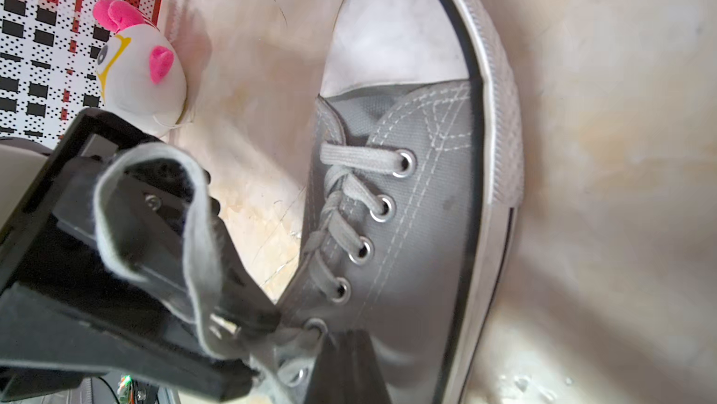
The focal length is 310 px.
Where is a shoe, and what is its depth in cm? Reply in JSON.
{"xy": [412, 200], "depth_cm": 10.7}
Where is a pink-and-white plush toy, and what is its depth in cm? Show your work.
Pixel: (138, 66)
Edge pixels: (96, 74), (176, 59)
Size in the image = √((176 - 96)² + (74 - 59)²) = 81 px
True size ≈ 9.1 cm
Depth = focal length · true size / size in the image = 310 · 9.1 / 81 = 34.8 cm
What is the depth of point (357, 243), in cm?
11.2
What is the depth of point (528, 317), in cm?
11.3
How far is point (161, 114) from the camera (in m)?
0.36
